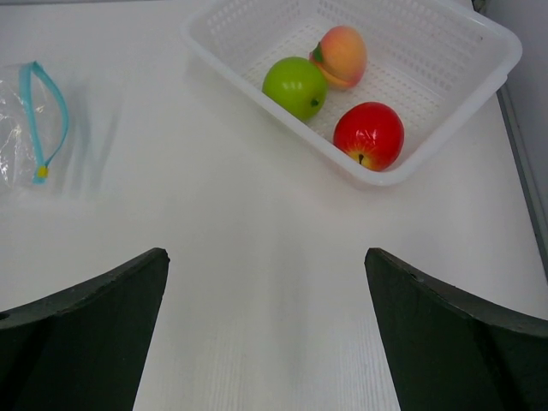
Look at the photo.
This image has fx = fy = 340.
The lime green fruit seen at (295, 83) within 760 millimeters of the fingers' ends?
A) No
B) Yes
B

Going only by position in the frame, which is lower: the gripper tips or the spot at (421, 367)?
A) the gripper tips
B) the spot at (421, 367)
B

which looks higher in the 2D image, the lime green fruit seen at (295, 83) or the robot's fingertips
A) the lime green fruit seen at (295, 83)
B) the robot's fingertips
A

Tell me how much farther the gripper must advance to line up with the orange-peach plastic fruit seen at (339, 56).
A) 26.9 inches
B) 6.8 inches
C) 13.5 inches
C

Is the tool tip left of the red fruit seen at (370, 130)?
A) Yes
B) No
A

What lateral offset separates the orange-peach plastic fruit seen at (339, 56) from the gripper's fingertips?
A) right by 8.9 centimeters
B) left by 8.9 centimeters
A

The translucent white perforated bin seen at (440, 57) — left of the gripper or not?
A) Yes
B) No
B

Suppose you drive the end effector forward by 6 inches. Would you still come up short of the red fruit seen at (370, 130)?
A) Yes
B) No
A

